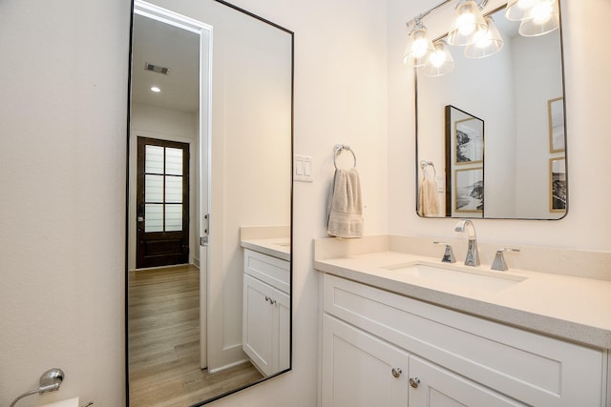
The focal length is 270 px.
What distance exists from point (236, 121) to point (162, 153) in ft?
1.05

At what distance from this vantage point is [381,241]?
1.61 m

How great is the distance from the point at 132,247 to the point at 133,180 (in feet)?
0.72

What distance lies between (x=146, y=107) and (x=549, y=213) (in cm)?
157

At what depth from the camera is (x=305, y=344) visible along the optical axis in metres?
1.31

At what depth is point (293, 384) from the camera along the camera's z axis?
1.27 metres

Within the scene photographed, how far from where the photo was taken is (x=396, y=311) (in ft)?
3.21

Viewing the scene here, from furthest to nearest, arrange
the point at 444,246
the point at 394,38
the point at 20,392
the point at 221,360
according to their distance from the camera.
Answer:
the point at 394,38 > the point at 444,246 > the point at 221,360 > the point at 20,392

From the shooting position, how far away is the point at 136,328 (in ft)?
2.89

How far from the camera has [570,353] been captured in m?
0.62

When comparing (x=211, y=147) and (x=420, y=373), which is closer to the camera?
(x=420, y=373)

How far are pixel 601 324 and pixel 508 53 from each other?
3.74ft

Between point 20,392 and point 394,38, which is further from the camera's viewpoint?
point 394,38

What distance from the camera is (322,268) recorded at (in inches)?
50.7

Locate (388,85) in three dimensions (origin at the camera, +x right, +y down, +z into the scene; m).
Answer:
(0.51, -0.73, 1.68)

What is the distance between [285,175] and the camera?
1.24m

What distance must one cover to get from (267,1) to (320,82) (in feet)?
1.37

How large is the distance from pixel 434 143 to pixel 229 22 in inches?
45.0

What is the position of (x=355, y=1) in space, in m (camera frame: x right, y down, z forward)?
(0.28, -1.15, 1.54)

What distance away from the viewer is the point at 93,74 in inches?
32.9

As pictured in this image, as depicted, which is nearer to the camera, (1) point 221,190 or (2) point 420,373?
(2) point 420,373

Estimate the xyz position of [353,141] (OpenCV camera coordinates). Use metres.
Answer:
(0.27, -0.35, 1.51)

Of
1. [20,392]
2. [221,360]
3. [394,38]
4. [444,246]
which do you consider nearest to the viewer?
[20,392]
